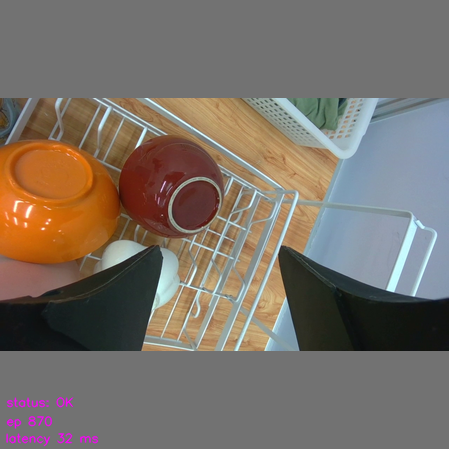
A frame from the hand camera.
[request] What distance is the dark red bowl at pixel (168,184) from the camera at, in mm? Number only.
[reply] 208
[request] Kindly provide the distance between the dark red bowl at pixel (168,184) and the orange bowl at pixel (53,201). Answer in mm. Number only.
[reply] 90
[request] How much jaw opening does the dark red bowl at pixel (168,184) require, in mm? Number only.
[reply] 106
